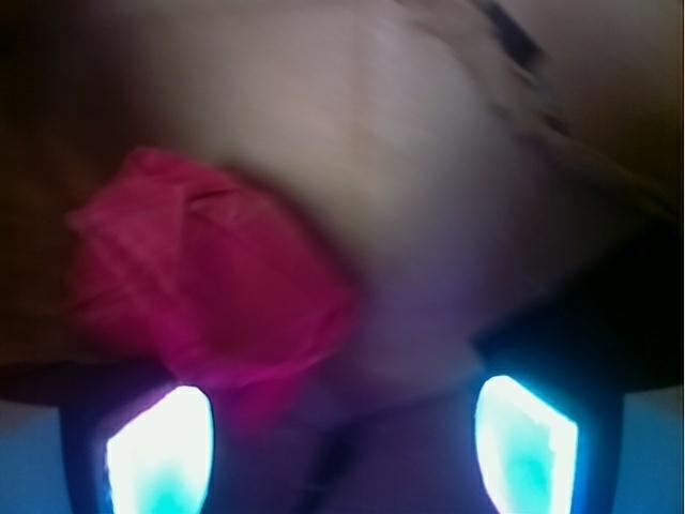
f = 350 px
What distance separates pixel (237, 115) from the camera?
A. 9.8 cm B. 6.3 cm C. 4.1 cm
A.
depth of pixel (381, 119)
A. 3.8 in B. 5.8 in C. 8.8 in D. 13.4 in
A.
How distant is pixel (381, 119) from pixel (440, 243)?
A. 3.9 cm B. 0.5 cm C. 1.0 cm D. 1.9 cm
A.
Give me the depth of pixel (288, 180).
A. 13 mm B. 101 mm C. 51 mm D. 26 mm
B.
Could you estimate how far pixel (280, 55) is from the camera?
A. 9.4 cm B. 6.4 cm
A.
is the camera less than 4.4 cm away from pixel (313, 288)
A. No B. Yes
A.
